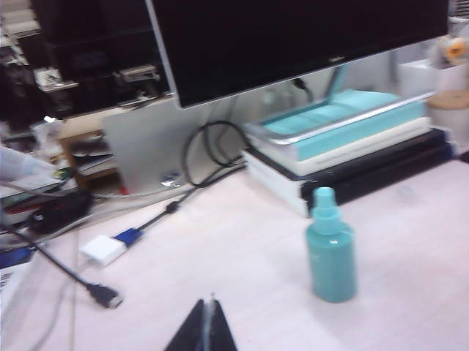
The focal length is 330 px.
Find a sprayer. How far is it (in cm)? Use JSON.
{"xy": [332, 255], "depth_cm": 30.9}
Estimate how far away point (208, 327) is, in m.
0.083
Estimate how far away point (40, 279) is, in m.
0.465
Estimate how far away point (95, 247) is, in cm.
48.8
